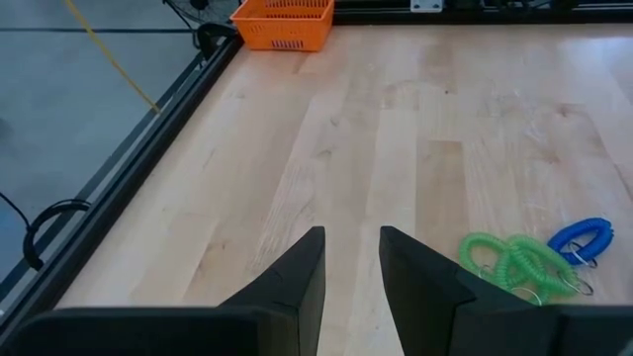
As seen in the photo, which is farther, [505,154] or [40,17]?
[40,17]

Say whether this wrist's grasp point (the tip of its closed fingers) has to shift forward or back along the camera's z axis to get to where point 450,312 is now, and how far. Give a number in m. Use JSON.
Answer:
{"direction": "back", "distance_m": 0.052}

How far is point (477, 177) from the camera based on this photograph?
32.0cm

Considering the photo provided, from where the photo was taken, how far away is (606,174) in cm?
30.6

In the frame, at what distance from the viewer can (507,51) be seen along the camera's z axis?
0.46 metres

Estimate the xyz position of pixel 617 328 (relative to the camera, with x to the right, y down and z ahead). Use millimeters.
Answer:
(32, 16, 34)

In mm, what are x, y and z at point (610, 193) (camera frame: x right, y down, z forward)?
(269, 11, 292)

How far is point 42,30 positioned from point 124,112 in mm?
2023

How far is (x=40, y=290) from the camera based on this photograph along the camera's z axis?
270mm

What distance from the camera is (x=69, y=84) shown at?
236.2 cm

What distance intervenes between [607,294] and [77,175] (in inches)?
83.56

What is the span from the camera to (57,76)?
245.8 centimetres

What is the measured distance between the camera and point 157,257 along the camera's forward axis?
0.975 feet

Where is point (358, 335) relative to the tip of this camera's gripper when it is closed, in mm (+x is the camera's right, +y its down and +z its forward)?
(19, 95, 127)

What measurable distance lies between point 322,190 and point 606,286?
242 millimetres

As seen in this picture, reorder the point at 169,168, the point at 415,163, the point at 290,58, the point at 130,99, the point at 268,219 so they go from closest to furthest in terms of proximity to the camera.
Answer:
the point at 268,219 < the point at 415,163 < the point at 169,168 < the point at 290,58 < the point at 130,99

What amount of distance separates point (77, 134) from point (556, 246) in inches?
94.57

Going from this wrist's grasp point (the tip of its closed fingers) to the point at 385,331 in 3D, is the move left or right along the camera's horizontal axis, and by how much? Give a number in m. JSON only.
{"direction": "right", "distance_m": 0.039}

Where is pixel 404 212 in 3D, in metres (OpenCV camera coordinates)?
(0.080, 0.029, 0.302)

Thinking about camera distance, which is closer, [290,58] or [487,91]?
[487,91]

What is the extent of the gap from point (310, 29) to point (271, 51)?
0.08 metres

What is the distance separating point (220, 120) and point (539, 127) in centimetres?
38.5

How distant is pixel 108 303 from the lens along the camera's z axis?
0.27m

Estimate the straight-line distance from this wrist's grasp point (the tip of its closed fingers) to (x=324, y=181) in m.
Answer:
0.23

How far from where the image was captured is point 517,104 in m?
0.38

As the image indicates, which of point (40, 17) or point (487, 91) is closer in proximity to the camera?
point (487, 91)

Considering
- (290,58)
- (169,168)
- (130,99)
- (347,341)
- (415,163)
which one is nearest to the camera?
(347,341)
